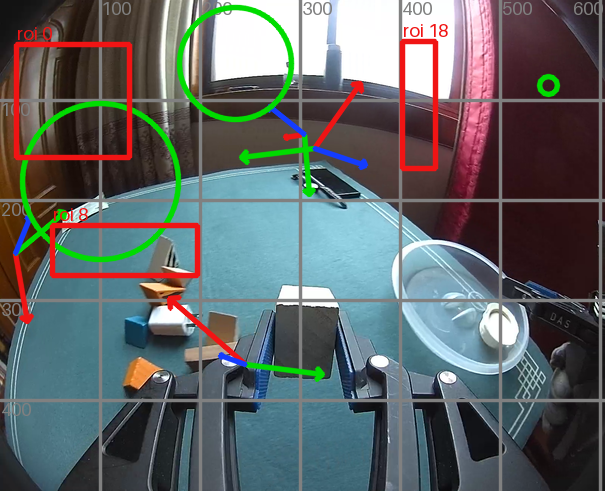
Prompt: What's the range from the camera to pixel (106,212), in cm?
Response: 39 centimetres

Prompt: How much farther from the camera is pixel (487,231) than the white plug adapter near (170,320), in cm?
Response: 29 centimetres

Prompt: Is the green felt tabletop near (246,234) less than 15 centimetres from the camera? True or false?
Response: False

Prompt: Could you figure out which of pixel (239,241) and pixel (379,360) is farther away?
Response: Pixel (239,241)

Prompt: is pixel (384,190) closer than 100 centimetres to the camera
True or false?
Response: True

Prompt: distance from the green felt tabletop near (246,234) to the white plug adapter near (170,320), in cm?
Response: 19 centimetres

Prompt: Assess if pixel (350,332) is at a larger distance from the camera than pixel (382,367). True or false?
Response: True

